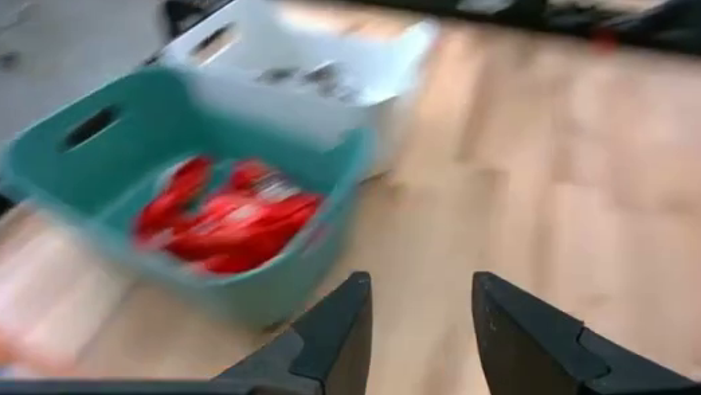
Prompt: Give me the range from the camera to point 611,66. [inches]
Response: 19.2 in

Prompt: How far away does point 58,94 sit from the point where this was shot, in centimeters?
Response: 202.8 cm

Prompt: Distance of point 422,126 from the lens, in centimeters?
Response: 41.7 cm

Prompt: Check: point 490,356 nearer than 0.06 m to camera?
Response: Nope

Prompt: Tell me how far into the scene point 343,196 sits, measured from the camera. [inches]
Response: 10.0 in

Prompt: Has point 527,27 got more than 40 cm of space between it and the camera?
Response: Yep

